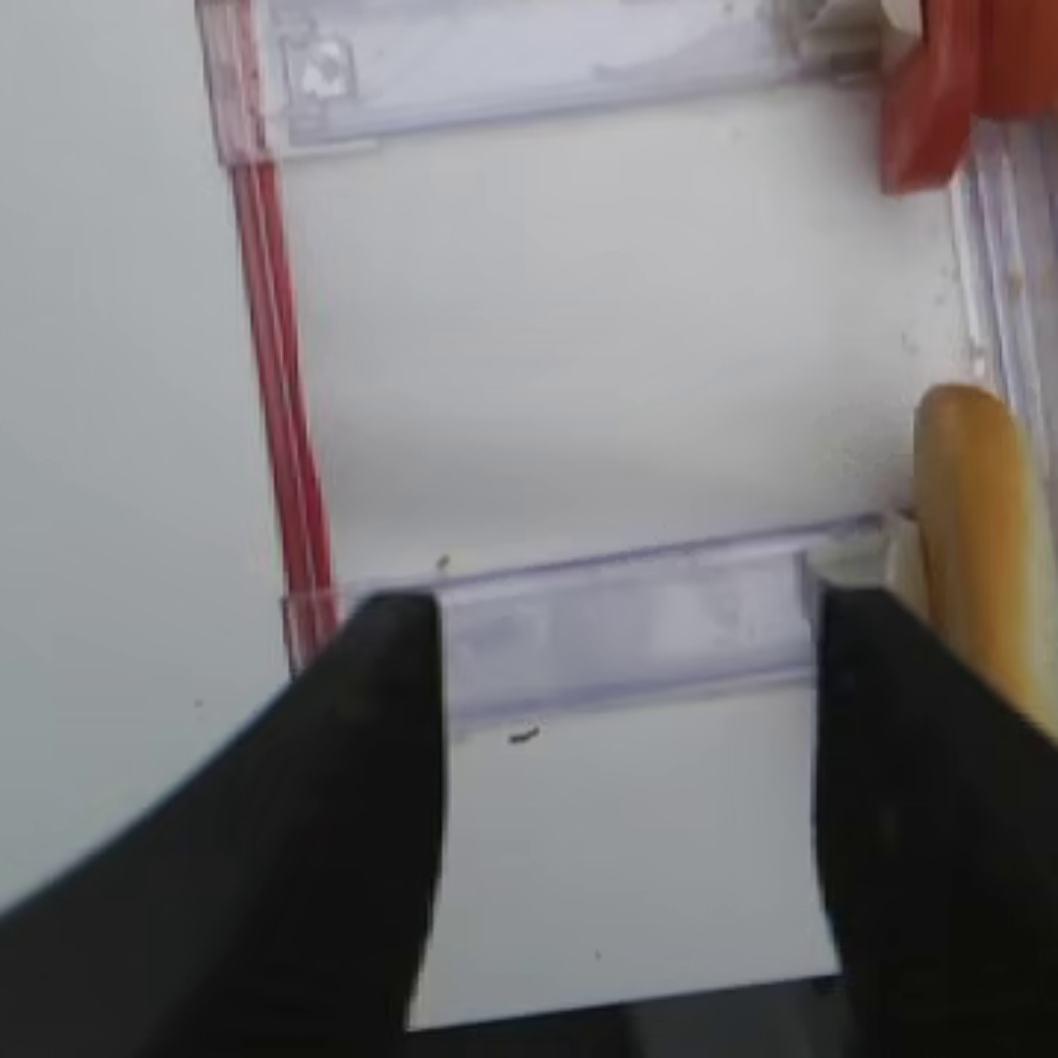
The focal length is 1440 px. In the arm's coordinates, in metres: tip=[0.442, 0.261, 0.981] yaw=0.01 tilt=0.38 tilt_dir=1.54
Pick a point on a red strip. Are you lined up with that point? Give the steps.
Red strip: pixel (296, 511)
Spot straight below the gripper: (601, 489)
Gap right in the image: about -0.071 m
Gap up in the image: about -0.004 m
Image right, in the arm's axes = (cos(yaw), sin(yaw)) = (cos(0.01), sin(0.01)) = (1.000, 0.010)
Image up, in the arm's axes = (-sin(yaw), cos(yaw)) = (-0.010, 1.000)
Move = gap right * image right + gap up * image up = -0.071 * (1.000, 0.010) + (-0.004) * (-0.010, 1.000) = (-0.071, -0.005) m
Target = tip + move = (0.442, 0.261) + (-0.071, -0.005) = (0.371, 0.256) m
Length of the move = sqrt((-0.071)^2 + (-0.005)^2) = 0.071 m
Lined up (within 0.02 m)? 0.071 >= 0.02, so no
